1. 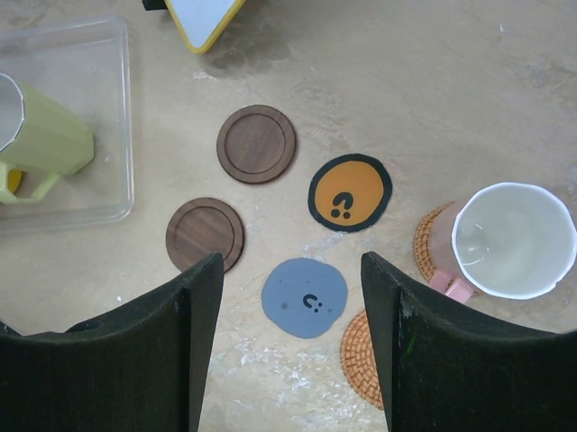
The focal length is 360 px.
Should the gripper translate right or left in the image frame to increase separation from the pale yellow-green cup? right
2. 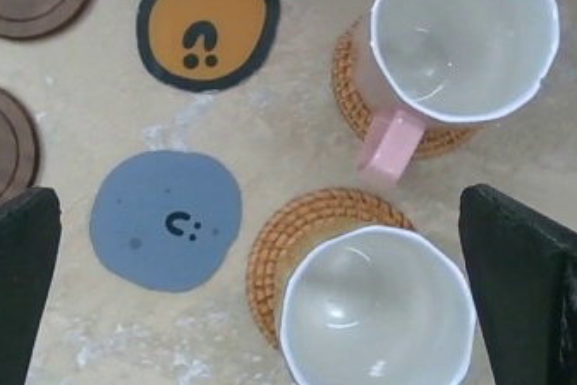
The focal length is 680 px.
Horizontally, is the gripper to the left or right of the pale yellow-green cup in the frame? left
